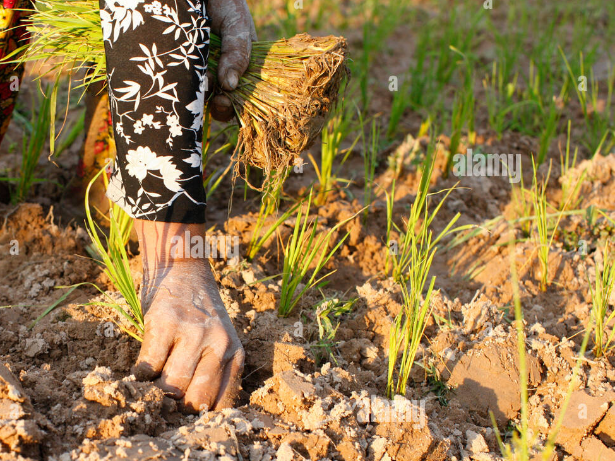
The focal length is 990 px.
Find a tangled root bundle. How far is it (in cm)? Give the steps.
Pixel: (285, 96)
Opposite edges: (247, 164), (319, 38)
Size in pixels = sqrt((319 - 247)^2 + (164 - 38)^2) = 145 px
Physical size ≈ 13.1 cm
Depth = focal length * physical size / size in pixels = 990 * 13.1 / 145 = 89.4 cm
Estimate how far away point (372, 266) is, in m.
1.045
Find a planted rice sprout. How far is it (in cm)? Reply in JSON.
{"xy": [521, 436], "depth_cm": 78.3}
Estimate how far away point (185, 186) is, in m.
0.828
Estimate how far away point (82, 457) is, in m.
0.735
